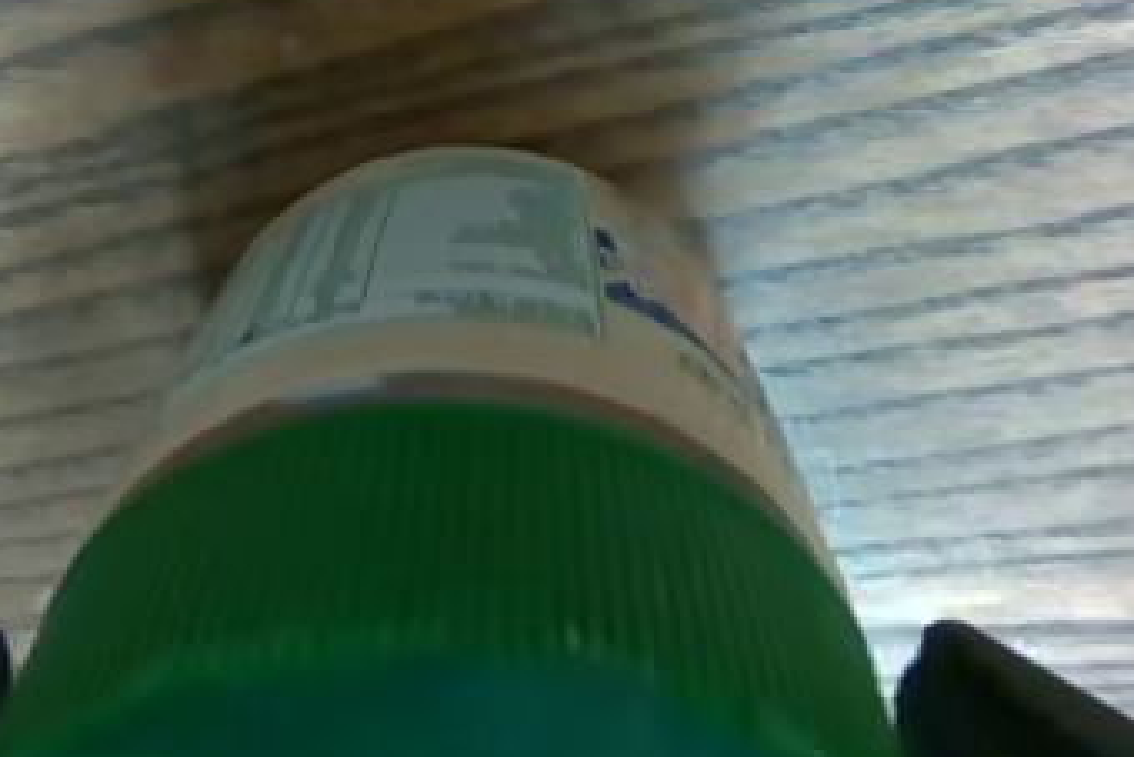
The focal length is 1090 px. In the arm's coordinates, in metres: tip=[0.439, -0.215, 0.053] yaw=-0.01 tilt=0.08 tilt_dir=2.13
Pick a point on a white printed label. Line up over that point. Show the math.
White printed label: pixel (435, 261)
Going straight down, the gripper lands at: (455, 386)
Error right in the image ≈ -0.001 m
Error up in the image ≈ 0.033 m
Image right, in the arm's axes = (cos(yaw), sin(yaw)) = (cos(-0.01), sin(-0.01)) = (1.000, -0.010)
Image up, in the arm's axes = (-sin(yaw), cos(yaw)) = (0.010, 1.000)
Move = error right × image right + error up × image up = -0.001 × (1.000, -0.010) + 0.033 × (0.010, 1.000) = (-0.001, 0.033) m
Goal = tip + move = (0.439, -0.215) + (-0.001, 0.033) = (0.438, -0.182) m
Distance to move = √((-0.001)² + 0.033²) = 0.033 m
Lined up before the move (within 0.02 m)? 0.033 ≥ 0.02, so no
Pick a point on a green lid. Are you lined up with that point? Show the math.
Green lid: pixel (441, 585)
Going straight down, the gripper lands at: (455, 386)
Error right in the image ≈ 0.001 m
Error up in the image ≈ 0.029 m, after correcting for the viewing angle (in raw pixels, the point is below the landing spot)
Image right, in the arm's axes = (cos(yaw), sin(yaw)) = (cos(-0.01), sin(-0.01)) = (1.000, -0.010)
Image up, in the arm's axes = (-sin(yaw), cos(yaw)) = (0.010, 1.000)
Move = error right × image right + error up × image up = 0.001 × (1.000, -0.010) + 0.029 × (0.010, 1.000) = (0.001, 0.029) m
Goal = tip + move = (0.439, -0.215) + (0.001, 0.029) = (0.440, -0.186) m
Distance to move = √(0.001² + 0.029²) = 0.029 m
Lined up (within 0.02 m)? 0.029 ≥ 0.02, so no
